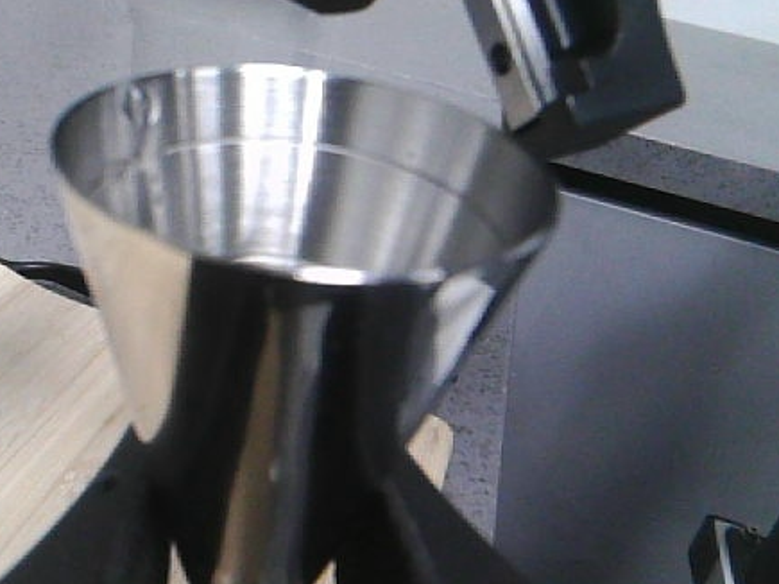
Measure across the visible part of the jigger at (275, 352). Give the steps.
Physical span ≈ 3.5 cm
Endpoints: (71, 230), (411, 434)
Span in pixels = √((411 - 71)² + (434 - 230)²) = 397 px
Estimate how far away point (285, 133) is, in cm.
10.0
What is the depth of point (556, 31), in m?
0.115
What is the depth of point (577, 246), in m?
0.663
